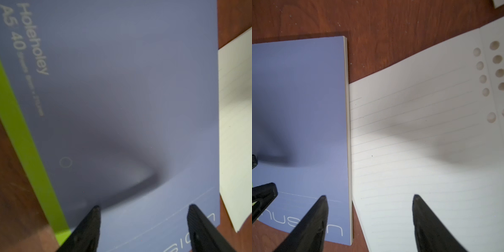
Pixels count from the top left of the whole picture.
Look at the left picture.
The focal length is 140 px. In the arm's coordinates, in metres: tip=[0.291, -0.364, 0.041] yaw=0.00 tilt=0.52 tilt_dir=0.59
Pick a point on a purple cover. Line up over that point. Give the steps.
Purple cover: at (122, 87)
Spot straight below the gripper: (135, 189)
Offset right in the picture ≈ -0.009 m
Offset up in the picture ≈ 0.075 m
Picture right, in the arm's axes = (cos(yaw), sin(yaw)) = (cos(0.00), sin(0.00)) = (1.000, 0.000)
Picture up, in the arm's axes = (-sin(yaw), cos(yaw)) = (0.000, 1.000)
Move = offset right × picture right + offset up × picture up = -0.009 × (1.000, 0.000) + 0.075 × (0.000, 1.000) = (-0.009, 0.075) m
New position = tip + move = (0.291, -0.364) + (-0.009, 0.075) = (0.282, -0.289) m
Length of the move = √((-0.009)² + 0.075²) = 0.076 m
Lined up before moving (within 0.02 m)? 0.076 ≥ 0.02, so no
